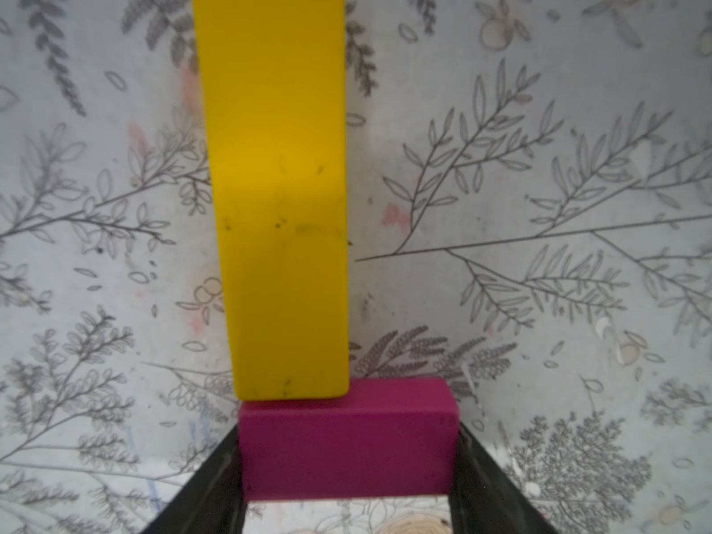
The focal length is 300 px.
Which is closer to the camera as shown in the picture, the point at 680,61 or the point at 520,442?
the point at 680,61

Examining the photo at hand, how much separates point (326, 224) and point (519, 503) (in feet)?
0.228

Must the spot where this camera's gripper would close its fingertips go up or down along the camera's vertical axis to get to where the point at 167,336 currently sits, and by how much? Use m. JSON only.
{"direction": "up", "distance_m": 0.032}

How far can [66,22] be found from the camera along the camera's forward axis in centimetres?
6.8

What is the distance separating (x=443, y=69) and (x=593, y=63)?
3.9 centimetres

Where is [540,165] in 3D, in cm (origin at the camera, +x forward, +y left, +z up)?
(8.3, -5.0, 2.6)

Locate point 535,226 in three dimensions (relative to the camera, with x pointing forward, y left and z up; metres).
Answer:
(0.087, -0.051, 0.011)

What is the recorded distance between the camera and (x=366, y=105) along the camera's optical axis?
7.6cm

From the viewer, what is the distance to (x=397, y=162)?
8.0 cm

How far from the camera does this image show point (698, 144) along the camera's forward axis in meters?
0.085

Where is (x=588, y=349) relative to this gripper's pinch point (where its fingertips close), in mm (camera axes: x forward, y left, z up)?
(3, -76, 26)

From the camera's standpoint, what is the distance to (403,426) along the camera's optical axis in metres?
0.082

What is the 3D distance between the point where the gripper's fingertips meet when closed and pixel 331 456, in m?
0.014

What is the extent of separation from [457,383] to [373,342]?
3.1 cm

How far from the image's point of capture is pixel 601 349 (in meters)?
0.098

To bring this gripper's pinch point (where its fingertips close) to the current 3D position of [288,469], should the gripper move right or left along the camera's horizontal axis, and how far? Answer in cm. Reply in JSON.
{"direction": "left", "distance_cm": 1.7}

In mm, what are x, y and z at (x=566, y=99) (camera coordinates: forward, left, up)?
(80, -55, 41)

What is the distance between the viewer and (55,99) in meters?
0.071

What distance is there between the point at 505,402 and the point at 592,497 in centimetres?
5.5

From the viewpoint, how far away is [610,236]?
90 mm

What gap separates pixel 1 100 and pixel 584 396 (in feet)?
0.600

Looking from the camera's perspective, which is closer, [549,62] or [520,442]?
[549,62]

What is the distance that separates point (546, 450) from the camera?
0.106 meters
